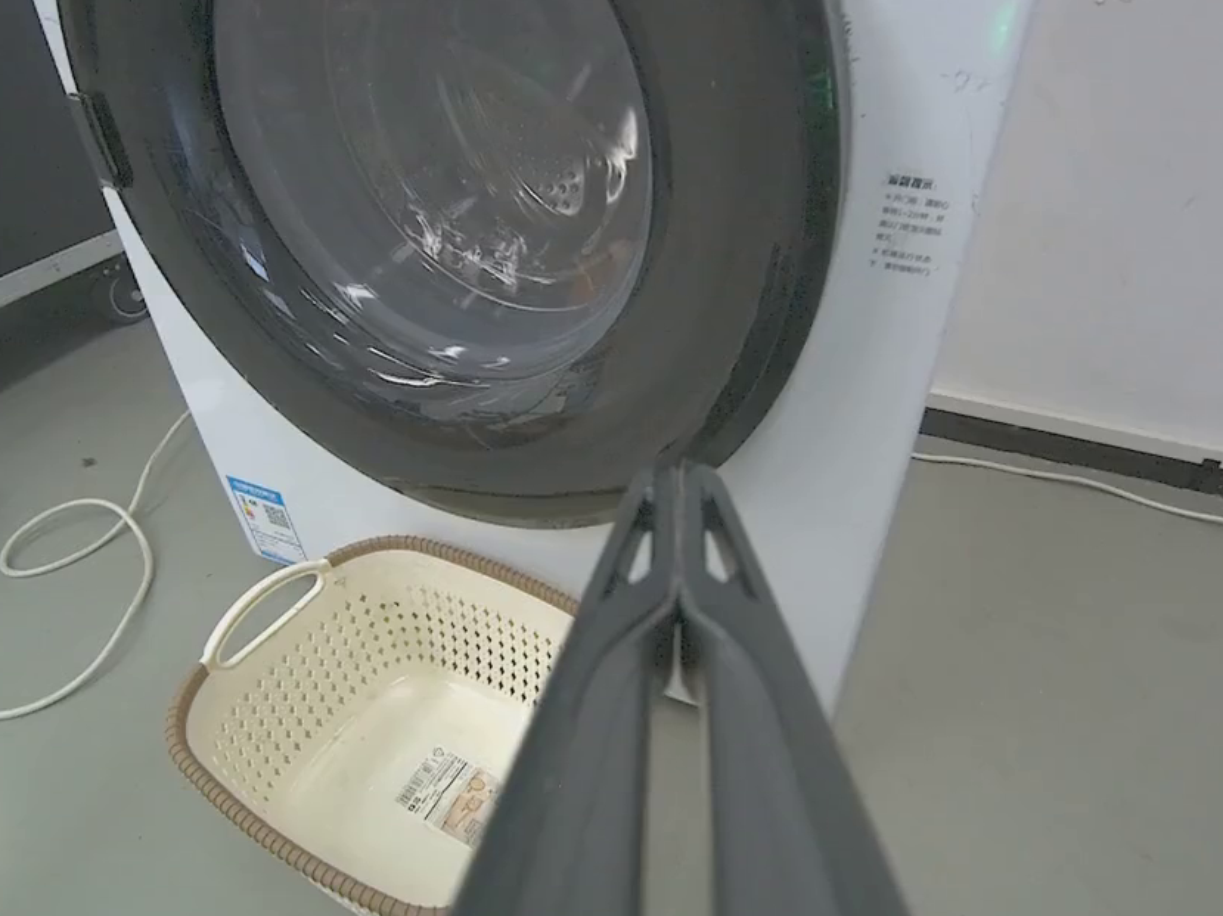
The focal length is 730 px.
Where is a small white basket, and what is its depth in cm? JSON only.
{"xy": [345, 729], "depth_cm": 63.5}
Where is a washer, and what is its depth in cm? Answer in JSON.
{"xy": [542, 168], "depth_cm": 43.8}
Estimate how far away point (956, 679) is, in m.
0.698
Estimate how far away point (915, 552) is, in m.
0.836
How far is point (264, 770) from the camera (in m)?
0.563
